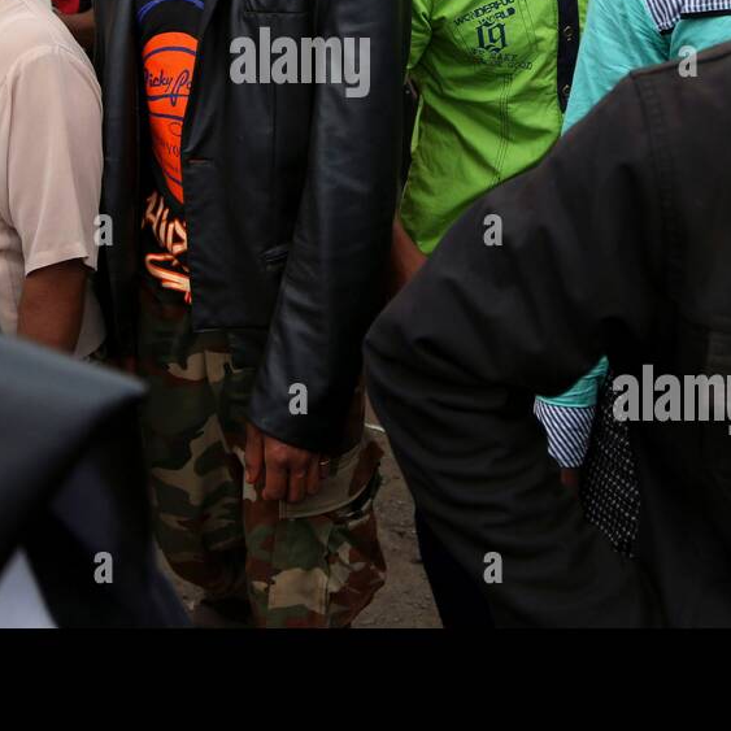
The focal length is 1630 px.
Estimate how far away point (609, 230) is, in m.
1.280
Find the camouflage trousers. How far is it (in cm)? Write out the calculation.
Position in the image: (227, 509)
Opposite edges: (143, 294), (346, 625)
Apparent size = √((346 − 143)² + (625 − 294)²) = 388 px
Real size ≈ 48.8 cm
Distance from the camera = focal length × real size ÷ apparent size = 1630 × 48.8 ÷ 388 = 205.0 cm
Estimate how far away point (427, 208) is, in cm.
219.6
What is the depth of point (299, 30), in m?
1.948
